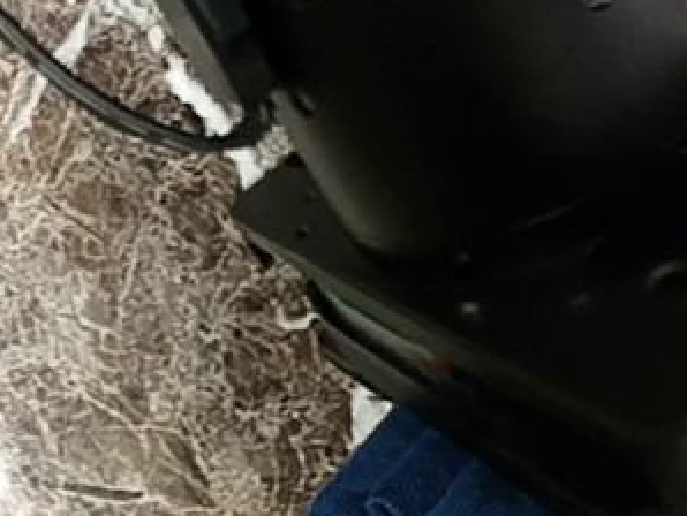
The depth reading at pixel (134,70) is 0.172 m.
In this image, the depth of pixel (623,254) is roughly 0.077 m.
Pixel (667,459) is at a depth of 0.061 m.
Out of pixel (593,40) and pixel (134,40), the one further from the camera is pixel (134,40).
